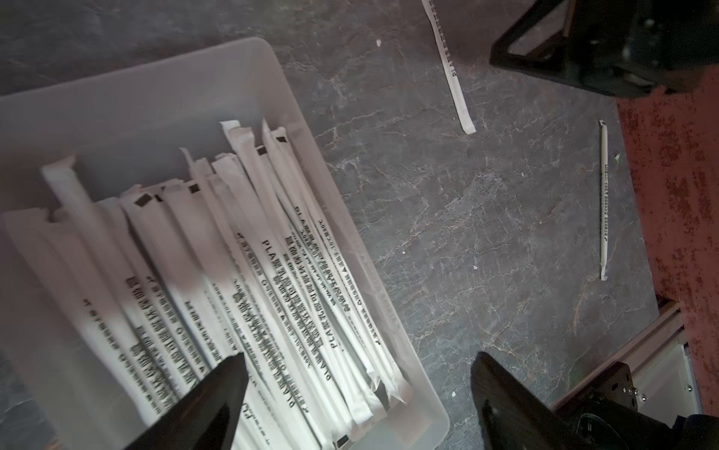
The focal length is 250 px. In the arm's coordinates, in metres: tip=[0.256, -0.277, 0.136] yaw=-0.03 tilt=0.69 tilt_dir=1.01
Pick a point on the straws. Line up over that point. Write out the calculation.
Straws: pixel (272, 293)
Spot straight below the gripper: (300, 306)
Gap right in the image ≈ -0.022 m
Gap up in the image ≈ 0.010 m
Image right, in the arm's axes = (cos(yaw), sin(yaw)) = (cos(-0.03), sin(-0.03)) = (1.000, -0.030)
Image up, in the arm's axes = (-sin(yaw), cos(yaw)) = (0.030, 1.000)
Move = gap right · image right + gap up · image up = -0.022 · (1.000, -0.030) + 0.010 · (0.030, 1.000) = (-0.022, 0.011) m
Goal = tip + move = (0.256, -0.277) + (-0.022, 0.011) = (0.234, -0.266) m
Distance to move = √((-0.022)² + 0.011²) = 0.025 m
Lined up before the move (within 0.02 m)? 0.025 ≥ 0.02, so no
